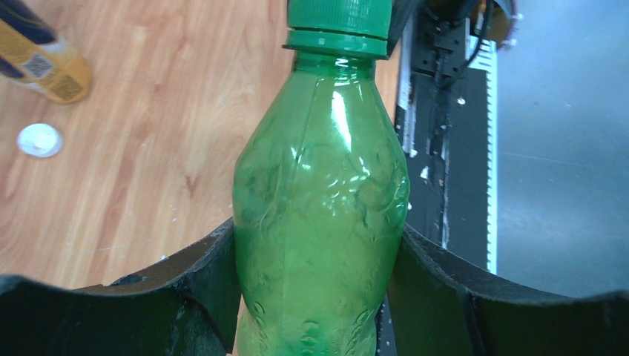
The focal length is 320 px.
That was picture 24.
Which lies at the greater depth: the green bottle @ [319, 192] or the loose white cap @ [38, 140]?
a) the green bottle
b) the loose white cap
b) the loose white cap
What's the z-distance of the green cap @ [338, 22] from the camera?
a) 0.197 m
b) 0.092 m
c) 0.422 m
b) 0.092 m
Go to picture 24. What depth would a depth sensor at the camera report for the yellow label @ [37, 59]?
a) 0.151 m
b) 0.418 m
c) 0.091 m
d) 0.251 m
d) 0.251 m
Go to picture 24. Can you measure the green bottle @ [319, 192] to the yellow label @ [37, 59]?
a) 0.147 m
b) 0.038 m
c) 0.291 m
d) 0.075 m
c) 0.291 m
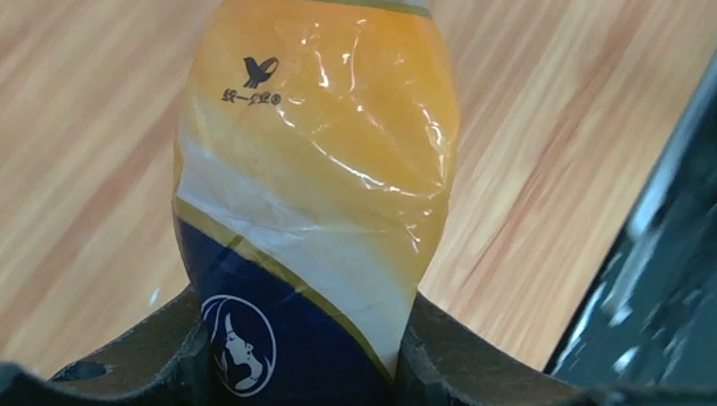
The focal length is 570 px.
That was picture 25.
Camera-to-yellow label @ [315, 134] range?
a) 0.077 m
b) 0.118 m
a) 0.077 m
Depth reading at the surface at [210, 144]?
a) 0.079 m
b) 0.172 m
a) 0.079 m
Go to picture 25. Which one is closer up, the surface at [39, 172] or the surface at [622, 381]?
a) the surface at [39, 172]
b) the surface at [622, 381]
a) the surface at [39, 172]
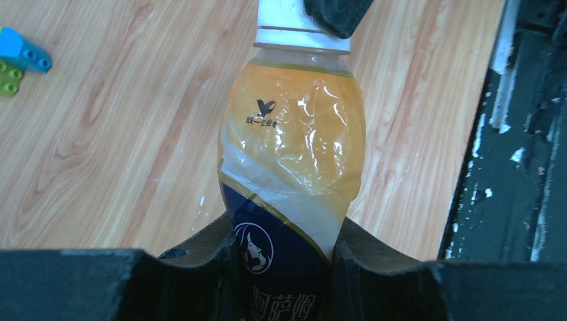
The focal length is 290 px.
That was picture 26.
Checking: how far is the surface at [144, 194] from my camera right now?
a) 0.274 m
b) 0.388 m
a) 0.274 m
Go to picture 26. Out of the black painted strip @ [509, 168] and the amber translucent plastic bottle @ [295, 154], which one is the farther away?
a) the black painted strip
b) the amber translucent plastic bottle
a) the black painted strip
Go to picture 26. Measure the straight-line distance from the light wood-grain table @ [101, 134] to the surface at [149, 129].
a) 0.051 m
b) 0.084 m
a) 0.051 m
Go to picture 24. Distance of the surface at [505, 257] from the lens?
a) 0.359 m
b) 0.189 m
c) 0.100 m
a) 0.359 m
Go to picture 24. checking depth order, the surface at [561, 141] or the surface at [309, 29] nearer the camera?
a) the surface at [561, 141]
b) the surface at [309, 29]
b) the surface at [309, 29]
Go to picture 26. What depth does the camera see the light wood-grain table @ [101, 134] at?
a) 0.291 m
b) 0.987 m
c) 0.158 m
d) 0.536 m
a) 0.291 m
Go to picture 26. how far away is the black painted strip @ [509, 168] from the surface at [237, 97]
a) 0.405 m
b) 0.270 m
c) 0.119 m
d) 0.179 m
b) 0.270 m
